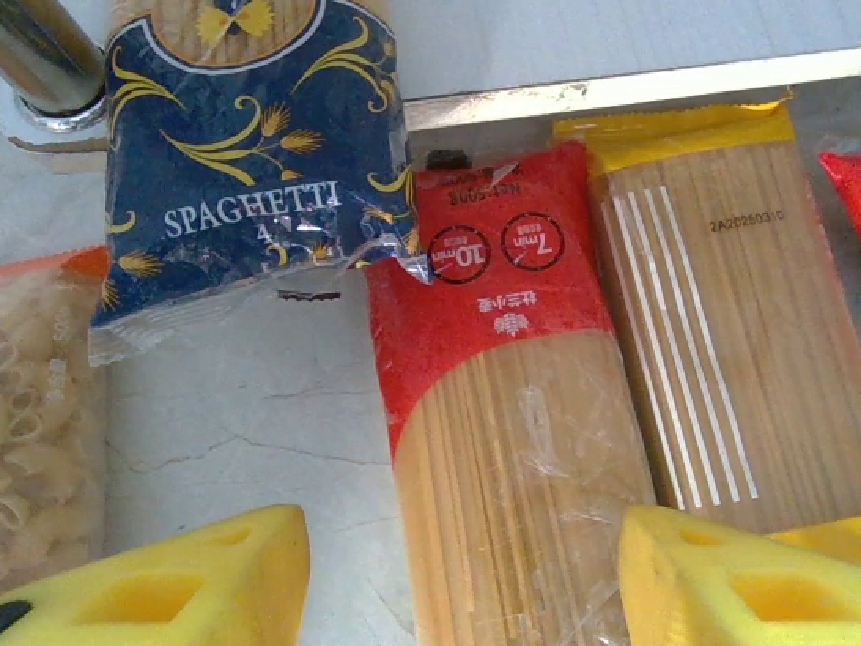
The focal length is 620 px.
Would a rightward motion of the gripper carry it toward the tan-brown spaghetti pack seen at 240,133?
Options: Yes | No
Answer: No
In this photo, is the gripper on the left or the right side of the metal leg seen at 27,38?
Options: left | right
Answer: right
